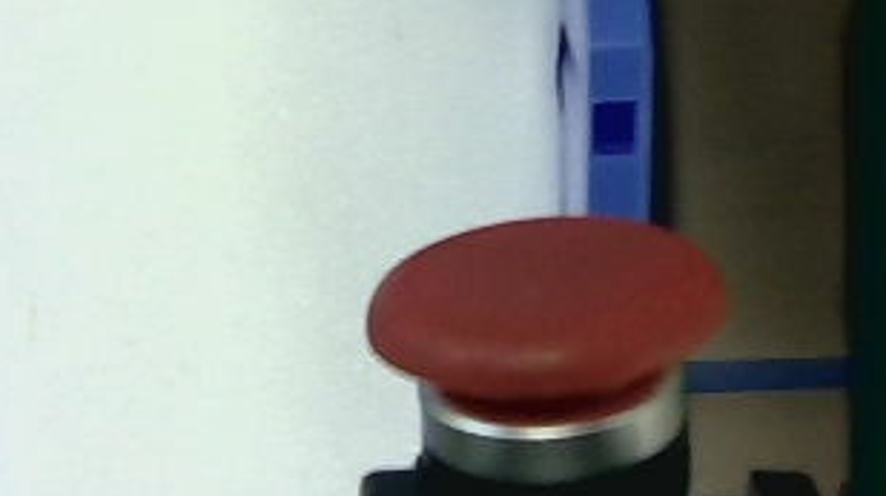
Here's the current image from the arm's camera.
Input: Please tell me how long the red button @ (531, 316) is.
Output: around 39 mm
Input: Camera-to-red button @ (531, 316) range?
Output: 141 mm from the camera.
